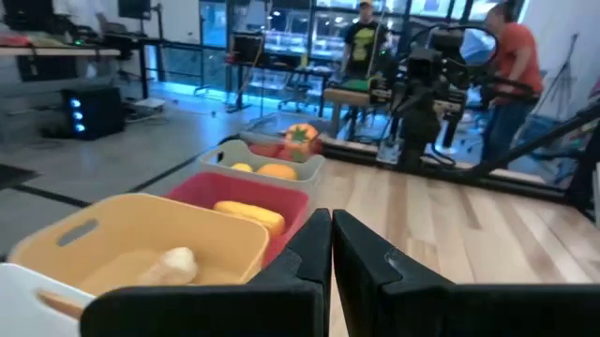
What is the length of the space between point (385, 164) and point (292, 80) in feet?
11.47

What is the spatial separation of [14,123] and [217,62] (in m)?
2.51

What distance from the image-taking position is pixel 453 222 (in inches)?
21.71

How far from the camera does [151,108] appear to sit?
13.364 feet

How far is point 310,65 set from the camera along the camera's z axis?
12.863 ft

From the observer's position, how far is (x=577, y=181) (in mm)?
658

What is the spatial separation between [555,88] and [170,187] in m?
4.55

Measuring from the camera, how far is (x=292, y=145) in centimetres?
62.0

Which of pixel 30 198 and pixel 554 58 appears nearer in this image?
pixel 30 198

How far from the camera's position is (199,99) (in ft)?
16.57

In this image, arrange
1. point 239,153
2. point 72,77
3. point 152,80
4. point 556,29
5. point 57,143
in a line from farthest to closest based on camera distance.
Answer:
point 152,80 → point 556,29 → point 72,77 → point 57,143 → point 239,153

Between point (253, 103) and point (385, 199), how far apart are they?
4088 millimetres

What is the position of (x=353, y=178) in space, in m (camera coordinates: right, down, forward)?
(0.116, 0.015, 0.691)

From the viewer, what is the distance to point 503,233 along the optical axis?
0.53 metres

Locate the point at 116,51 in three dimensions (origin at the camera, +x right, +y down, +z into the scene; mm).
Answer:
(-2182, -1405, 3525)

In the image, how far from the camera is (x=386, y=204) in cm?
58.9

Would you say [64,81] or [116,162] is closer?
[116,162]
